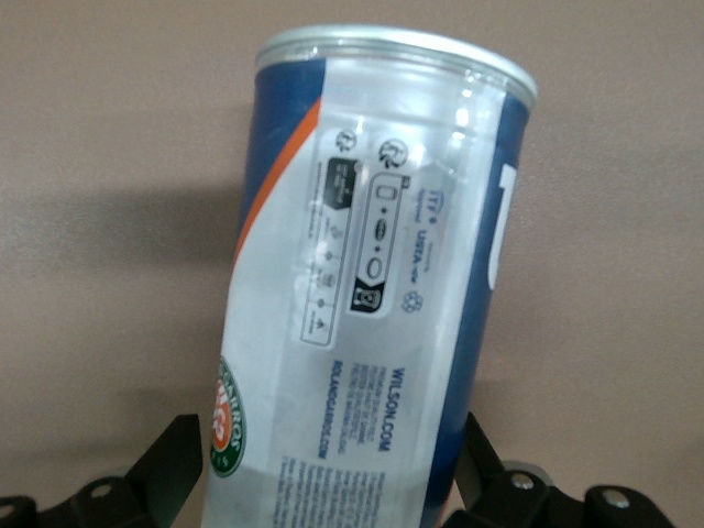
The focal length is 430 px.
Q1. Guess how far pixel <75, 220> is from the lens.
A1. about 15.6 cm

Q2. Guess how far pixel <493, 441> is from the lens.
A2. about 17.1 cm

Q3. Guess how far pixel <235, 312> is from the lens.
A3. about 10.6 cm

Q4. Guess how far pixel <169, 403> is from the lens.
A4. about 16.6 cm

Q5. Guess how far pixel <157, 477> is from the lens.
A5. about 11.7 cm

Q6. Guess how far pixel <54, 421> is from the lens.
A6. about 16.6 cm

